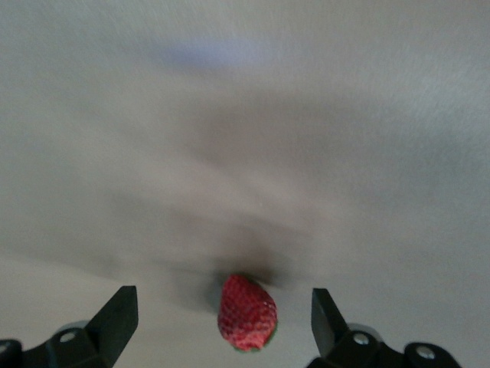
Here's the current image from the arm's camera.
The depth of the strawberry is 6 inches.
